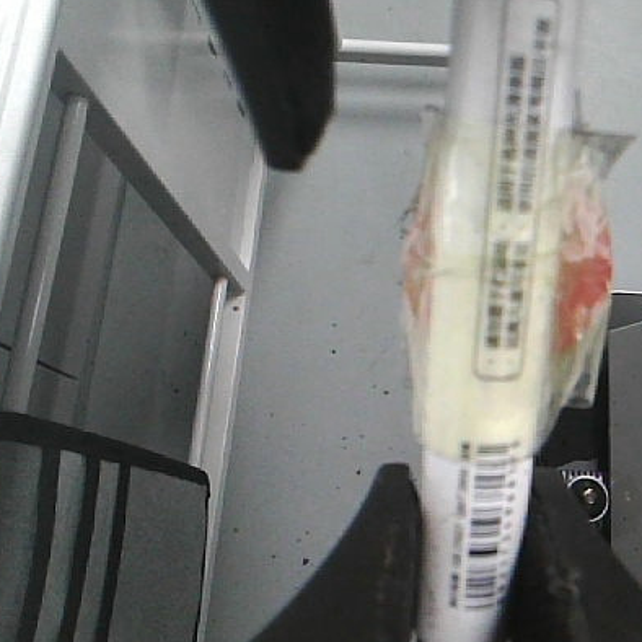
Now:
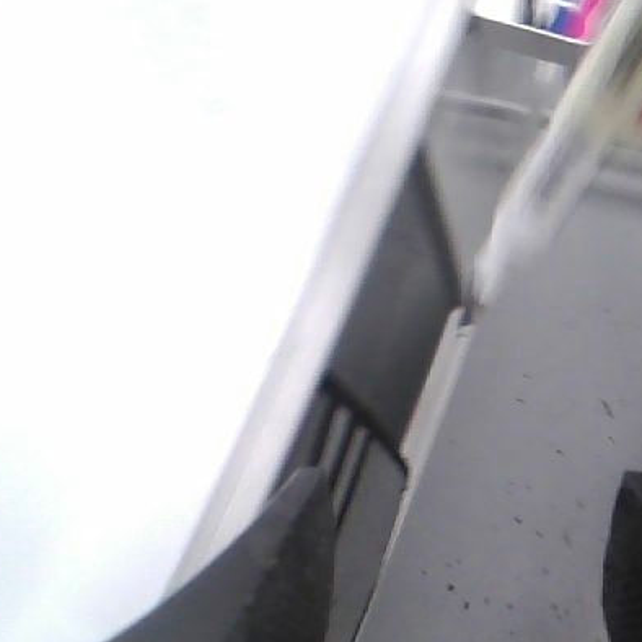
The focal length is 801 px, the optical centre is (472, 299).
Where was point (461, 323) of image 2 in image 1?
[231, 295]
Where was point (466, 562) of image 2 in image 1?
[317, 531]
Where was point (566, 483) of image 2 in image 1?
[399, 421]
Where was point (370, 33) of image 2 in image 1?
out of view
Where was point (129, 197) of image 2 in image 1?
out of view
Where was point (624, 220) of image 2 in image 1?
[396, 140]
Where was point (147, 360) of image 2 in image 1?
out of view
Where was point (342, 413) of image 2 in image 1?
[77, 449]
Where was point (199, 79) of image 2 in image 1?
out of view
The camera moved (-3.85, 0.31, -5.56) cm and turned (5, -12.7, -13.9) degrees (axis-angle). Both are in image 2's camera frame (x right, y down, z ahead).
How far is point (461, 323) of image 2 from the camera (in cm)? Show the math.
In image 1: (231, 295)
Lens distortion: small
Without the rotation = (231, 295) rotated by (-5, 12.7, 13.9) degrees = (413, 329)
Parallax in x = 413 − 461 = -48 px
Pixels from centre = 413 − 472 = -59 px
Depth = (focal length × move right − pixels from centre × move ahead) / parallax = (801 × (-3.85) − (-59) × (-5.56)) / (-48) = (-3083.85 − 328.04) / (-48) = -3411.89 / (-48) = 71.1 cm
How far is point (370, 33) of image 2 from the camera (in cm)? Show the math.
In image 1: out of view, so can't triangulate
Depth by eye ≈ 32.7 cm
